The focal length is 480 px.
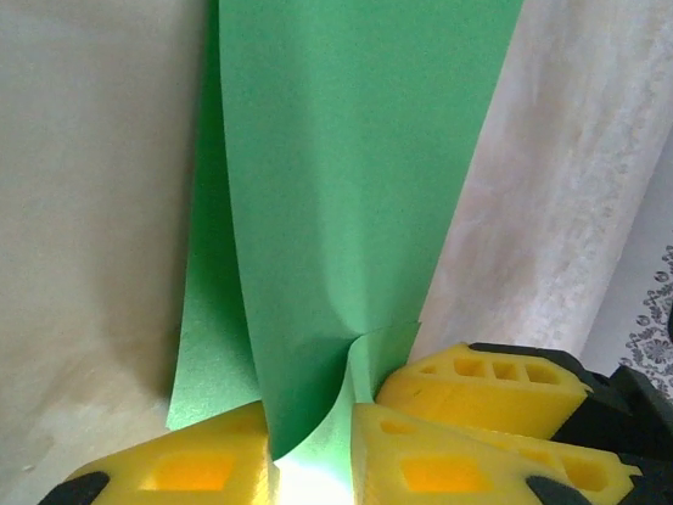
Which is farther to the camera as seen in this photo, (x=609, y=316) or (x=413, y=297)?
(x=609, y=316)

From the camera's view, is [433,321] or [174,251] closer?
[174,251]

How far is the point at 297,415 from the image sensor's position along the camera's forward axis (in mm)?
119

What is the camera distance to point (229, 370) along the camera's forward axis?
0.320 feet

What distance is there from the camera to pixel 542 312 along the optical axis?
1.074ft

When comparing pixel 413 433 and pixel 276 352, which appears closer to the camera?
pixel 413 433

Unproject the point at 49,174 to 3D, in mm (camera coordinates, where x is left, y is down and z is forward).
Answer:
(37, -10, 59)

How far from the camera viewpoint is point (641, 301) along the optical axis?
0.613 meters

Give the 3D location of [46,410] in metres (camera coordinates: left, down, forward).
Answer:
(0.044, 0.024, 0.069)

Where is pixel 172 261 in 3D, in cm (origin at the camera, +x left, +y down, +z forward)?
(2.7, 0.1, 7.8)

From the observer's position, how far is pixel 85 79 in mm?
59

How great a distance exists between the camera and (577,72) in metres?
0.217

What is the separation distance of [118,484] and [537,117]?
0.192 m

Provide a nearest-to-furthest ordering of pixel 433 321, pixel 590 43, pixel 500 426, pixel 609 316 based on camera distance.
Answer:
pixel 500 426 → pixel 433 321 → pixel 590 43 → pixel 609 316

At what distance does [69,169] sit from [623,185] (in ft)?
1.501

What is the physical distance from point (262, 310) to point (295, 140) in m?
0.036

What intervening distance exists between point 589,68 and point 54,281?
9.63 inches

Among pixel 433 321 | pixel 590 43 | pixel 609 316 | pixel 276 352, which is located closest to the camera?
pixel 276 352

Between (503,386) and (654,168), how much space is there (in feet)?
1.688

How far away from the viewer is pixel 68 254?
0.211 feet

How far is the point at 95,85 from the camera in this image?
0.197 feet

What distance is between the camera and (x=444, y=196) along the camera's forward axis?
5.94 inches

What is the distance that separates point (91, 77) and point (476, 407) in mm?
141
